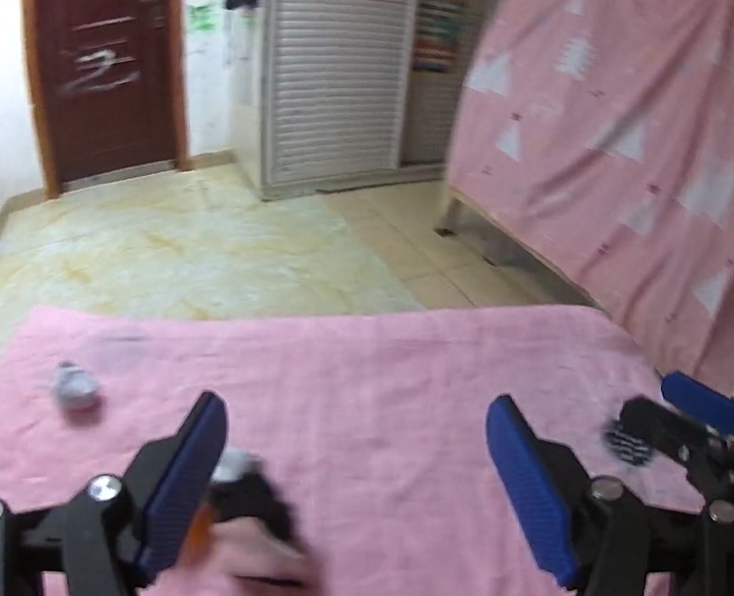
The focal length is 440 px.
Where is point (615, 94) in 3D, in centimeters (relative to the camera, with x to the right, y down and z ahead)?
(82.9, -67.1, 116.5)

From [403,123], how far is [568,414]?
220.9cm

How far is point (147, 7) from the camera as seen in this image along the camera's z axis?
5.683 ft

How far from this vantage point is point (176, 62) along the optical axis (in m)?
1.98

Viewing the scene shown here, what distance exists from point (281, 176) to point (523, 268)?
124.7 cm

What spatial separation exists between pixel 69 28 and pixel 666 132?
2.71 meters

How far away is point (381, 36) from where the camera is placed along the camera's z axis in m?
1.87

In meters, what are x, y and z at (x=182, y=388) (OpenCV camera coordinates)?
(-0.133, 0.065, 0.293)

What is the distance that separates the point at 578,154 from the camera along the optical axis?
132.7 cm

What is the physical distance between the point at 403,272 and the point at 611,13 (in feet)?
4.31

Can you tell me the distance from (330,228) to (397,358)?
1.69 meters

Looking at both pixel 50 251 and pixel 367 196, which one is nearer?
pixel 50 251

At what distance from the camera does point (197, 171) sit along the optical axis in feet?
7.79

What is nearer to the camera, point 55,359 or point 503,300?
point 55,359

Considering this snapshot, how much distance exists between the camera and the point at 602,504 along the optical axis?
6.9 cm

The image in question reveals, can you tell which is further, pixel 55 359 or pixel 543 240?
pixel 543 240

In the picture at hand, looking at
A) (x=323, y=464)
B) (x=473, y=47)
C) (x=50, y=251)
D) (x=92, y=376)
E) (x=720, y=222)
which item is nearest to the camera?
(x=323, y=464)

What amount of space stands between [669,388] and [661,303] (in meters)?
1.17

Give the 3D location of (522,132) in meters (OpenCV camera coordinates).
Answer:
(0.587, -0.620, 1.492)

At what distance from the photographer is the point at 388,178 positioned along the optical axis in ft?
7.93

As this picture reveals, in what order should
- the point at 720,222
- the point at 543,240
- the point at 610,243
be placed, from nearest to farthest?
the point at 720,222
the point at 610,243
the point at 543,240

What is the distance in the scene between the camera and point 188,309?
146.6cm

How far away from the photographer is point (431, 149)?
2499 mm
